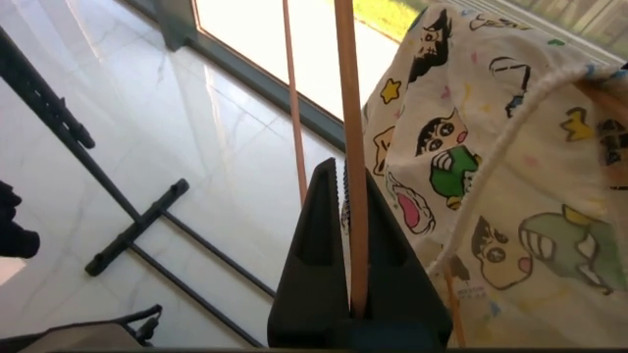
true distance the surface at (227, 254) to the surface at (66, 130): 47cm
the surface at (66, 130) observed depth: 60cm
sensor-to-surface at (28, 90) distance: 52cm
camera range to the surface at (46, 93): 54cm
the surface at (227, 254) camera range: 87cm
